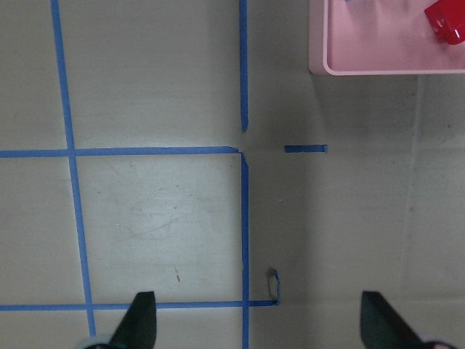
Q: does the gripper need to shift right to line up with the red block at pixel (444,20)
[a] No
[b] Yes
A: [b] Yes
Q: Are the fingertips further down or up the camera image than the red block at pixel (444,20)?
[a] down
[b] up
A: [a] down
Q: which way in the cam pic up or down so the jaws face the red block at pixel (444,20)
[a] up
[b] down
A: [a] up
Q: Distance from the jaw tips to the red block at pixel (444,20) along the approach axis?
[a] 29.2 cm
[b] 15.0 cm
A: [a] 29.2 cm
